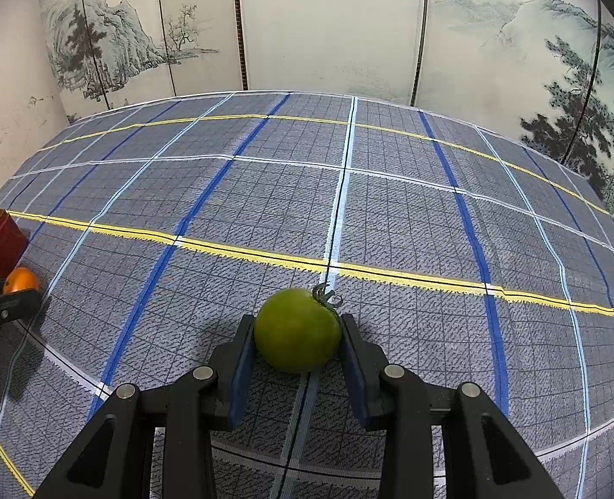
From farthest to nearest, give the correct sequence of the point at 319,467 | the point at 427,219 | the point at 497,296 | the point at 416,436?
the point at 427,219 > the point at 497,296 > the point at 319,467 > the point at 416,436

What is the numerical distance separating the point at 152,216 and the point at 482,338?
0.240 metres

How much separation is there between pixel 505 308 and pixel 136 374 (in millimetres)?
216

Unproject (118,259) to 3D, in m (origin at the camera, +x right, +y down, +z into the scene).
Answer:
(-0.133, 0.006, 0.153)

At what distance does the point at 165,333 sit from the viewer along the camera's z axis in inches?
4.76

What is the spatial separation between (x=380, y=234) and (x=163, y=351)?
148 millimetres

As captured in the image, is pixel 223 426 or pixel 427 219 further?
pixel 427 219

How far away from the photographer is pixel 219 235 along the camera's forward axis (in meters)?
0.166

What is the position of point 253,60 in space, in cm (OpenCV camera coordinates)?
(-14.9, -55.2, 61.3)

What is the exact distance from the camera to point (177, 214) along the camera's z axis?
18.1cm

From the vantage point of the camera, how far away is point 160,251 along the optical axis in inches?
6.18

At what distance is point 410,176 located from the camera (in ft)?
0.713

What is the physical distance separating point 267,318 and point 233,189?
0.132m

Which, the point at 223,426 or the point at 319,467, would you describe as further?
the point at 319,467

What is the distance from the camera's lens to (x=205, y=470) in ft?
0.133

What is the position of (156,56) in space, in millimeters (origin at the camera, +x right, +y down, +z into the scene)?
(-632, -842, 768)

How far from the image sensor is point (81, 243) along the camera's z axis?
0.162 m

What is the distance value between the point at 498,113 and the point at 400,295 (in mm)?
717

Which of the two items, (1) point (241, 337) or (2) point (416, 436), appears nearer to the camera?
(2) point (416, 436)

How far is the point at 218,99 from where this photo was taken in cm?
37.0

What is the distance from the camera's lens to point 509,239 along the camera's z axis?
0.170 meters

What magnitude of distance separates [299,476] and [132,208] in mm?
224

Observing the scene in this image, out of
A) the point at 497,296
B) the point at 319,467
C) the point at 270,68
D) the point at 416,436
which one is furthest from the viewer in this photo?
the point at 270,68
